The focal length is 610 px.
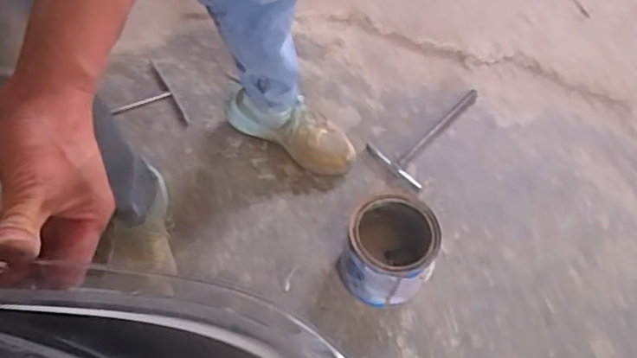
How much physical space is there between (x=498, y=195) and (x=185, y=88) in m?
0.734

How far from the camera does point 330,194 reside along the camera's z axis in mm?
1246

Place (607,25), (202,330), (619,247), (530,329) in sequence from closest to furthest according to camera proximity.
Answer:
(202,330) < (530,329) < (619,247) < (607,25)

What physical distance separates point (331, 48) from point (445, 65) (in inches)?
11.16

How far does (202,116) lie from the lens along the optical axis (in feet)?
4.483

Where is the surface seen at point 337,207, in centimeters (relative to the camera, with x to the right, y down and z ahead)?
(4.0, 5.8, 126.5)

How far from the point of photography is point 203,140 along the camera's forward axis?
4.337 feet

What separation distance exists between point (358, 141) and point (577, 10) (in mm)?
764

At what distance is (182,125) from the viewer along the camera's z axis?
1.328 meters

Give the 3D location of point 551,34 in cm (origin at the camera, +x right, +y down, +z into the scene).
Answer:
(60.2, -37.4, 158.2)

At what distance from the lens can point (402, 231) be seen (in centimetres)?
116.7

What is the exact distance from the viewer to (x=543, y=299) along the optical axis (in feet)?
3.853

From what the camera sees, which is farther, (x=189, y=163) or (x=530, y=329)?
(x=189, y=163)

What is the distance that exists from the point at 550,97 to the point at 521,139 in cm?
17.4

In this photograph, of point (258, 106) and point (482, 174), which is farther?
point (482, 174)

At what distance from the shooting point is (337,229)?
1208 millimetres

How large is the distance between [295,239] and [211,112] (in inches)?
15.20

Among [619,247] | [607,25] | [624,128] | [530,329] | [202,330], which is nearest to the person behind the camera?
[202,330]

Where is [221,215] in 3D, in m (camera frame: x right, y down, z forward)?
(-0.190, 0.073, 1.209)

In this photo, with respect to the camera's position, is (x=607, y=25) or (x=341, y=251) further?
(x=607, y=25)

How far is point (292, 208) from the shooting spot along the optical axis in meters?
1.227

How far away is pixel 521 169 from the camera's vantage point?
1336mm

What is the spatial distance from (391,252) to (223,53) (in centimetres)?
63.3
